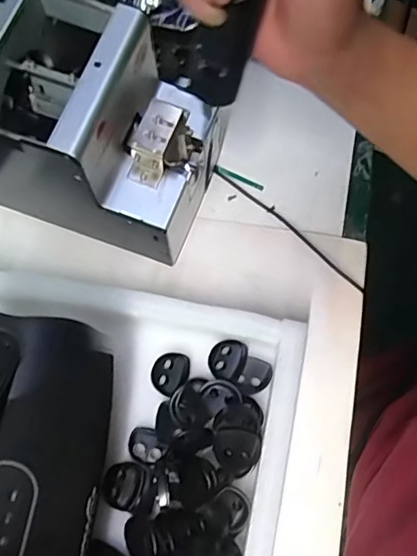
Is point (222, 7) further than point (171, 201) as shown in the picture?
No

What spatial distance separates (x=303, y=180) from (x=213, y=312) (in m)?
0.17

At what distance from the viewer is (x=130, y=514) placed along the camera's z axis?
360 mm

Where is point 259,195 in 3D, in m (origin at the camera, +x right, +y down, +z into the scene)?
(0.049, -0.077, 0.479)

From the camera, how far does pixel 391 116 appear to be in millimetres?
319

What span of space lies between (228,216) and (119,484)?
256 millimetres

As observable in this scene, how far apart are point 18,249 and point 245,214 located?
21.2cm

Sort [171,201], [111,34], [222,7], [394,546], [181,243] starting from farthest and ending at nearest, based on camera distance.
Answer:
[181,243]
[171,201]
[111,34]
[394,546]
[222,7]

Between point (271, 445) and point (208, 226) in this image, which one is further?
point (208, 226)

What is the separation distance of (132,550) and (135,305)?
188 millimetres

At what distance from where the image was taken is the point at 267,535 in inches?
13.14

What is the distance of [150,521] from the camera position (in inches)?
13.87

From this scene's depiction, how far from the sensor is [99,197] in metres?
0.39

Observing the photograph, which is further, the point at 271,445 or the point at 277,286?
the point at 277,286

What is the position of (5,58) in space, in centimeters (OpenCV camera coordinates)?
(-14.4, -15.5, 37.5)

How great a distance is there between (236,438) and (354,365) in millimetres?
138

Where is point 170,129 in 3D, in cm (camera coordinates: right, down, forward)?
(-2.8, -10.9, 38.3)

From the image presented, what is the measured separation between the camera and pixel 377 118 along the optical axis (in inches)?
12.79

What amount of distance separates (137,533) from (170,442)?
7.2 centimetres

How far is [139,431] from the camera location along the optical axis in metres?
0.38

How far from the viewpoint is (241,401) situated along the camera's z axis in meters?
0.38

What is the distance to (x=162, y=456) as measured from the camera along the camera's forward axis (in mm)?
374

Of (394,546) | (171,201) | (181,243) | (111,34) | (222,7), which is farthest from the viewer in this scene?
(181,243)
